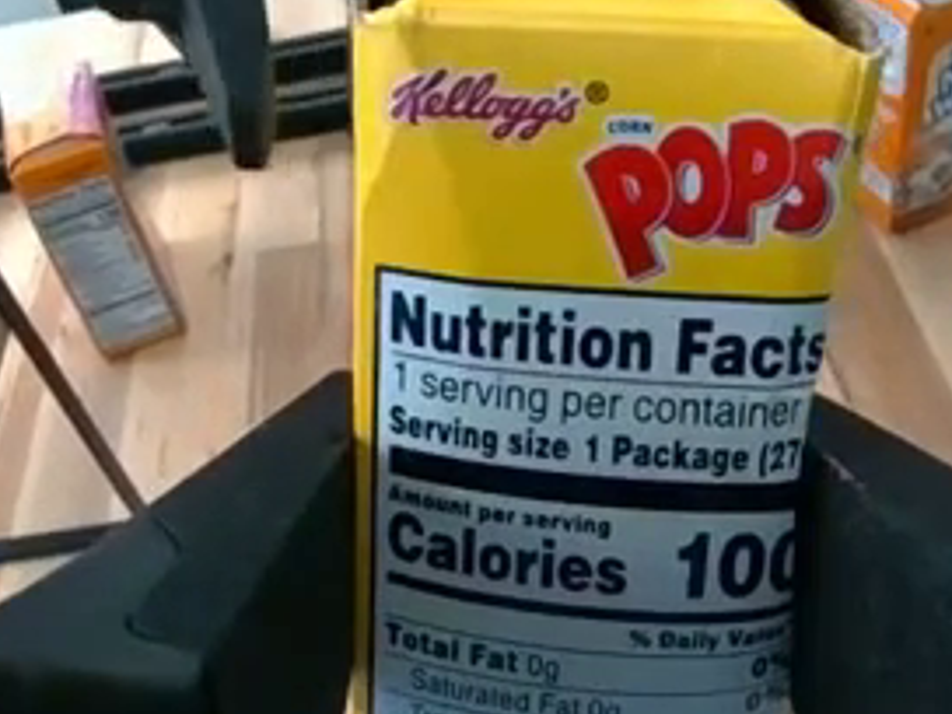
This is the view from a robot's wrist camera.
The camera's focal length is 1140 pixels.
[request] the orange box at [64, 166] how wide
Answer in centimeters. Number only.
[reply] 4.0
[request] How long is the orange box at [64, 166] from one end to the other, in centimeters? Number only.
[reply] 13.0
